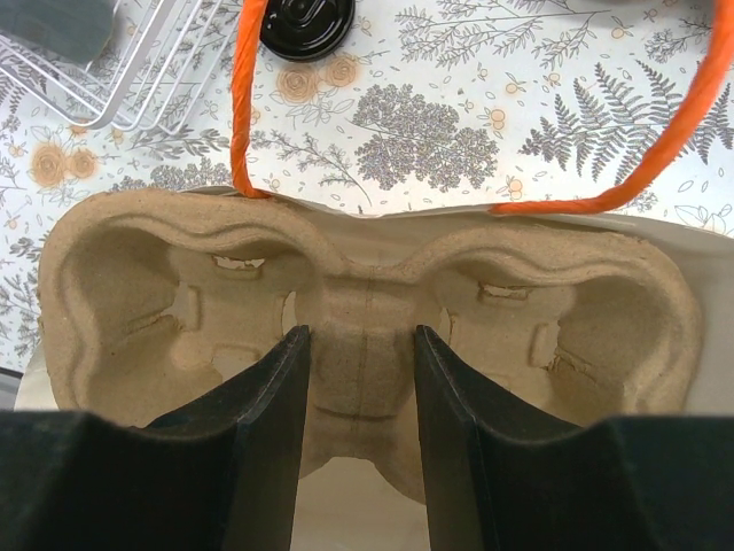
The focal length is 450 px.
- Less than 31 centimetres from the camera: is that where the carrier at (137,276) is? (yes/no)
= Yes
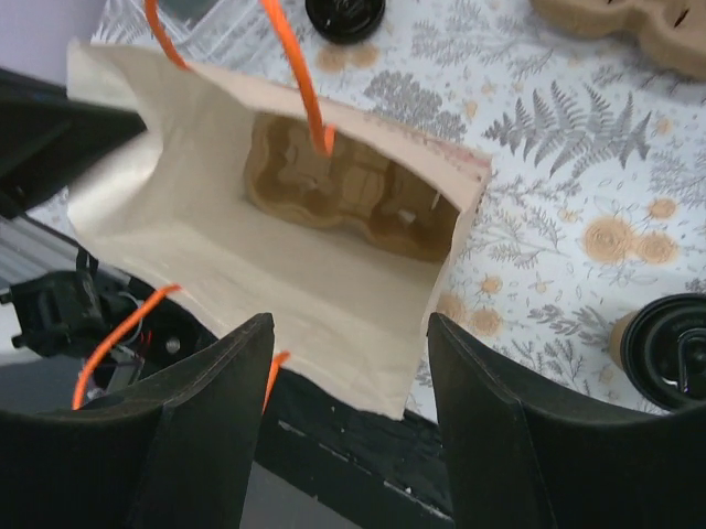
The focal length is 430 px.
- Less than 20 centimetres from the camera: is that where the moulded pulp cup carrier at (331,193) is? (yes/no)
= No
